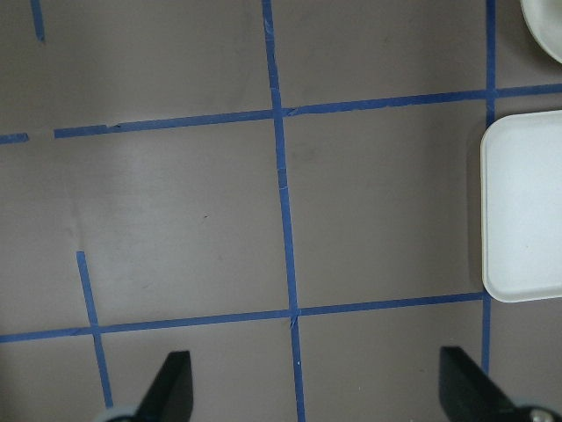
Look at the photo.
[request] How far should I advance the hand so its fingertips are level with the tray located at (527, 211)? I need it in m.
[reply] Approx. 0.326 m.
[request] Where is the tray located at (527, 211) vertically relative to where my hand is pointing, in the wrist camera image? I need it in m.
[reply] Up by 0.025 m.
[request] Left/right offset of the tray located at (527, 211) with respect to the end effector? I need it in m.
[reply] Right by 0.273 m.
